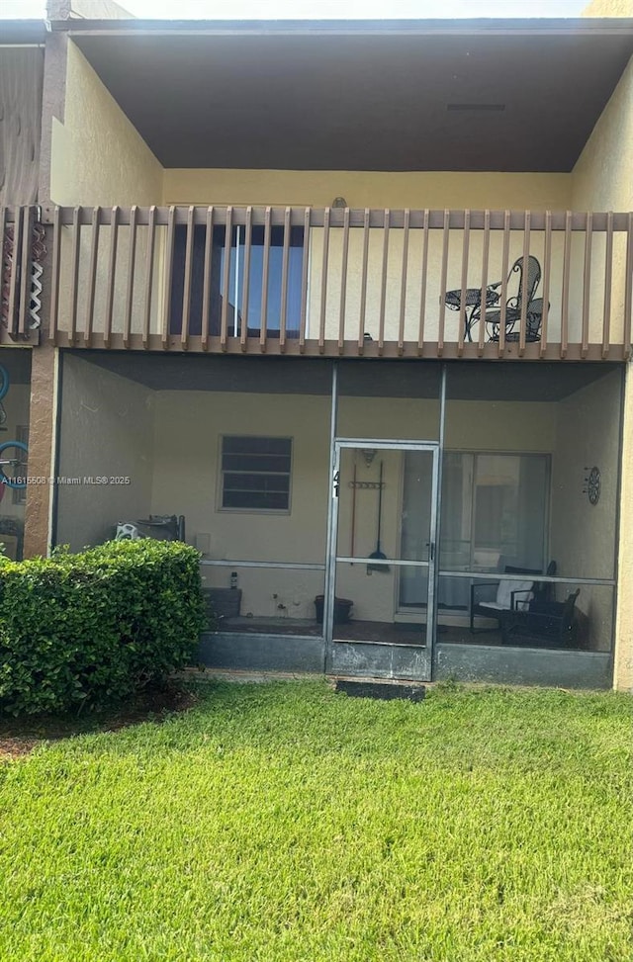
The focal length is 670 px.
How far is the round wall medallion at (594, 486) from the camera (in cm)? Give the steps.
Edges: (593, 466), (594, 506)
Actual size ≈ 38.3 cm
Size in the image = √((594 - 593)² + (506 - 466)²) = 40 px
Depth = focal length · actual size / size in the image = 670 · 38.3 / 40 = 641.5 cm
